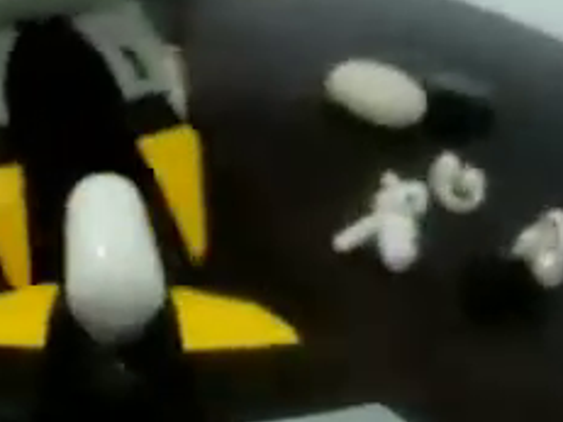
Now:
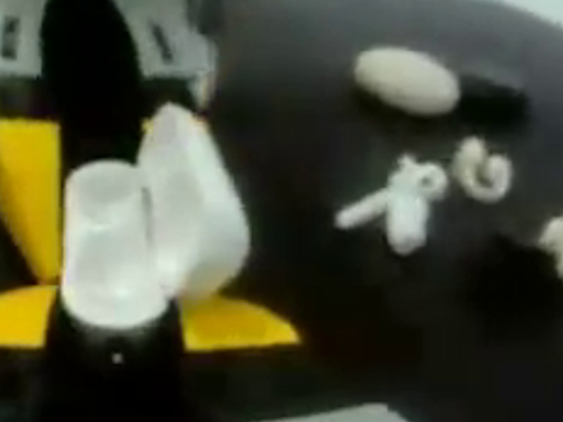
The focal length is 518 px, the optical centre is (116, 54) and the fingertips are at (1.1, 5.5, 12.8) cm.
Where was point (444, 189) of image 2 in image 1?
[425, 204]
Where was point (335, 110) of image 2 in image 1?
[305, 124]
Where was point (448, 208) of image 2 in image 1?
[429, 223]
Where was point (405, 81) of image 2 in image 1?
[376, 95]
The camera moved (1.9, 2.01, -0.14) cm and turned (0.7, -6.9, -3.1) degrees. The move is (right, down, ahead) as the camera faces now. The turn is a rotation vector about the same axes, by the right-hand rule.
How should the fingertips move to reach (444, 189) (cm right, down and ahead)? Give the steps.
Same point in image 1: (425, 204)
Lens distortion: significant, but it mostly cancels in the depth
Without the rotation = (425, 204) rotated by (-0.7, 6.9, 3.1) degrees = (508, 244)
Shift in x = 508 - 444 = 64 px
Pixels from centre = 508 - 116 = 392 px
Depth = (focal length * move right - pixels from centre * move ahead) / shift = (518 * 1.9 - 392 * (-0.14)) / 64 = (984.2 - (-54.88)) / 64 = 1039.08 / 64 = 16.2 cm
Right of the camera ≈ 12.4 cm
Down from the camera ≈ 5.1 cm
From the fingertips = (right, down, depth) - fingertips = (12.4, 5.1, 16.2) - (1.1, 5.5, 12.8) = (11.3, -0.4, 3.4) cm
Would the fingertips close on that exact spot? no
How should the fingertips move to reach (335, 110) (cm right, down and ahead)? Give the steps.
Same point in image 1: (305, 124)
Lens distortion: significant, but it mostly cancels in the depth
Without the rotation = (305, 124) rotated by (-0.7, 6.9, 3.1) degrees = (375, 147)
Shift in x = 375 - 335 = 40 px
Pixels from centre = 375 - 116 = 259 px
Depth = (focal length * move right - pixels from centre * move ahead) / shift = (518 * 1.9 - 259 * (-0.14)) / 40 = (984.2 - (-36.26)) / 40 = 1020.46 / 40 = 25.5 cm
Right of the camera ≈ 11.5 cm
Down from the camera ≈ 3.0 cm
From the fingertips = (right, down, depth) - fingertips = (11.5, 3.0, 25.5) - (1.1, 5.5, 12.8) = (10.4, -2.5, 12.7) cm
Would the fingertips close on that exact spot? no
